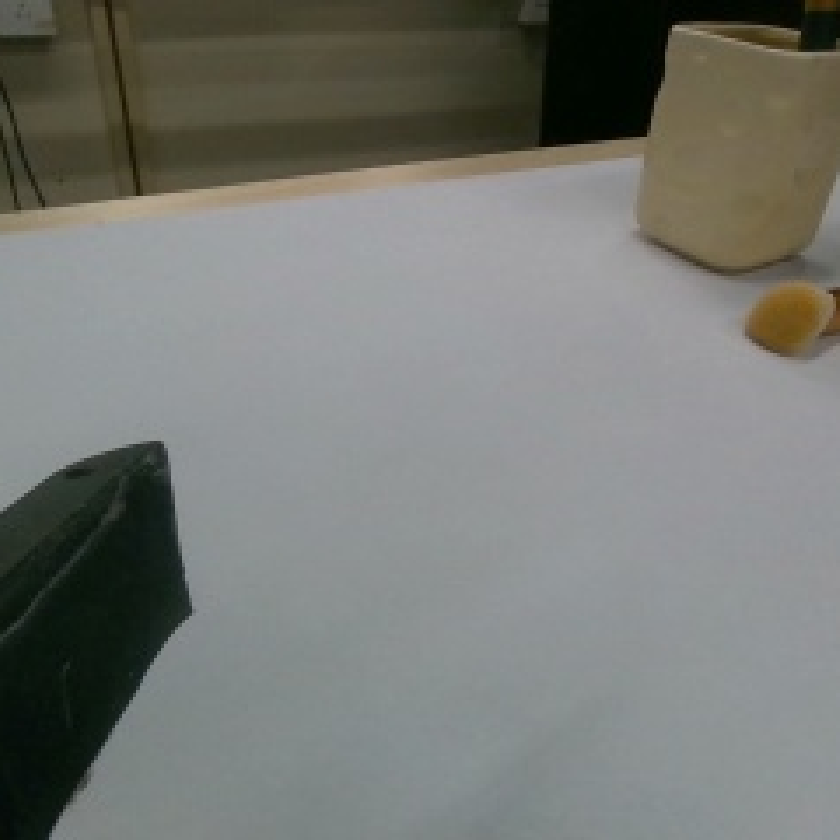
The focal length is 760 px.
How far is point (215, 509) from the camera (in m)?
0.226
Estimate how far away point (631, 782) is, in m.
0.166
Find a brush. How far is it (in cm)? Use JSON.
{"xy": [799, 313], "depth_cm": 32.8}
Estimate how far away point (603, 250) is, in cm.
41.8
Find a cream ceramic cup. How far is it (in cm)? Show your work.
Pixel: (761, 99)
Edge pixels: (653, 127), (838, 168)
Span in pixels = sqrt((838 - 653)^2 + (168 - 127)^2) = 189 px
Real span ≈ 9.5 cm
Distance from the camera = focal length * real span / span in pixels = 760 * 9.5 / 189 = 38.2 cm
